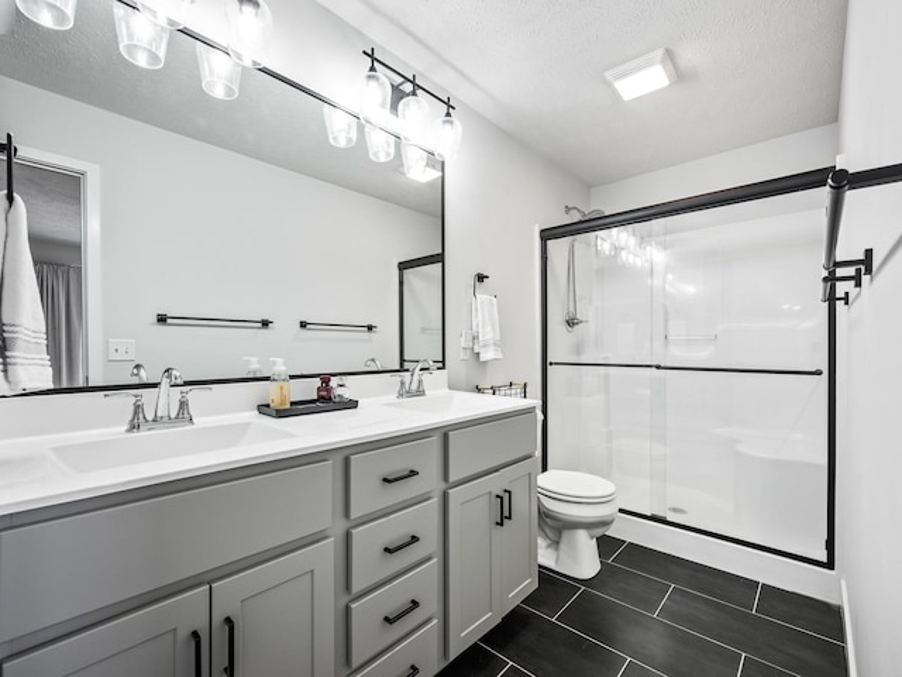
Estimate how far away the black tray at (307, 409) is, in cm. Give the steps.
Edges: (258, 412), (358, 402)
Actual size ≈ 35.4 cm
Size in the image = √((358 - 258)² + (412 - 402)²) = 100 px
Focal length ≈ 420 px
Depth = focal length · actual size / size in the image = 420 · 35.4 / 100 = 148.7 cm
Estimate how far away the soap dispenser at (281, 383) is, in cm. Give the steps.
Edges: (280, 358), (279, 409)
Actual size ≈ 17.7 cm
Size in the image = √((280 - 279)² + (409 - 358)²) = 51 px
Depth = focal length · actual size / size in the image = 420 · 17.7 / 51 = 145.8 cm
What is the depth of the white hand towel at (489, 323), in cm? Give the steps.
Edges: (483, 293), (489, 361)
Actual size ≈ 37.1 cm
Size in the image = √((489 - 483)² + (361 - 293)²) = 68 px
Depth = focal length · actual size / size in the image = 420 · 37.1 / 68 = 229.1 cm
